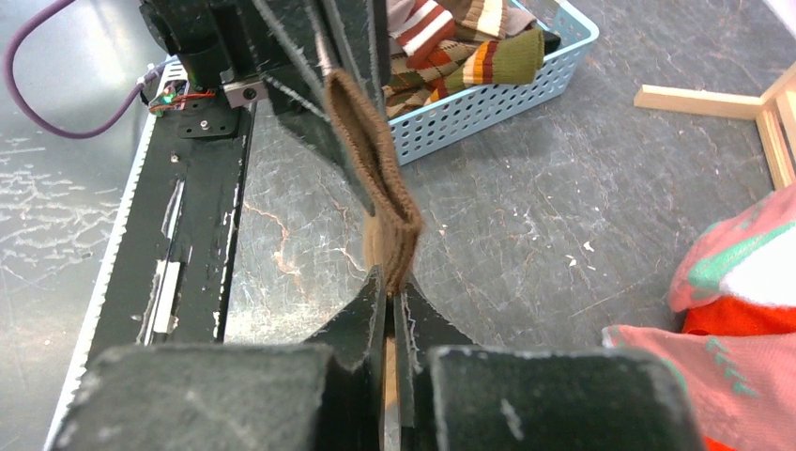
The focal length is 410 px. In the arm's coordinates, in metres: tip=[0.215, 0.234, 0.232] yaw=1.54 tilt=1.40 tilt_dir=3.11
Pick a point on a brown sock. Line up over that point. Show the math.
Brown sock: pixel (346, 116)
Spot straight below the gripper: (397, 375)
Offset right in the picture ≈ -0.014 m
Offset up in the picture ≈ 0.038 m
Picture right, in the arm's axes = (cos(yaw), sin(yaw)) = (cos(1.54), sin(1.54)) = (0.031, 1.000)
Picture up, in the arm's axes = (-sin(yaw), cos(yaw)) = (-1.000, 0.031)
Move = offset right · picture right + offset up · picture up = -0.014 · (0.031, 1.000) + 0.038 · (-1.000, 0.031) = (-0.038, -0.013) m
New position = tip + move = (0.215, 0.234) + (-0.038, -0.013) = (0.177, 0.221) m
Distance to move = √((-0.038)² + (-0.013)²) = 0.040 m
Lined up already (within 0.02 m)? 0.040 ≥ 0.02, so no
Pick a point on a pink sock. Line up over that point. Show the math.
Pink sock: pixel (733, 371)
Spot straight below the gripper: (397, 375)
Offset right in the picture ≈ 0.188 m
Offset up in the picture ≈ -0.019 m
Picture right, in the arm's axes = (cos(yaw), sin(yaw)) = (cos(1.54), sin(1.54)) = (0.031, 1.000)
Picture up, in the arm's axes = (-sin(yaw), cos(yaw)) = (-1.000, 0.031)
Move = offset right · picture right + offset up · picture up = 0.188 · (0.031, 1.000) + (-0.019) · (-1.000, 0.031) = (0.025, 0.187) m
New position = tip + move = (0.215, 0.234) + (0.025, 0.187) = (0.240, 0.421) m
Distance to move = √(0.025² + 0.187²) = 0.189 m
Lined up already (within 0.02 m)? 0.189 ≥ 0.02, so no
